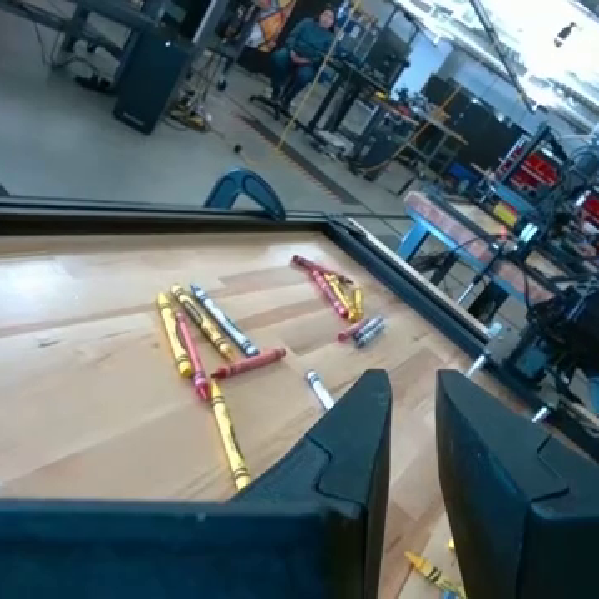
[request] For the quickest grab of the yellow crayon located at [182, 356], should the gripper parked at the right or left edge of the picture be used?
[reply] left
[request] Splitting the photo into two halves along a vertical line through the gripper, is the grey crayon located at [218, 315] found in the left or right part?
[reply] left
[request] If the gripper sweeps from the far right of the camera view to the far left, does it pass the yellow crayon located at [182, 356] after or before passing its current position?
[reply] after
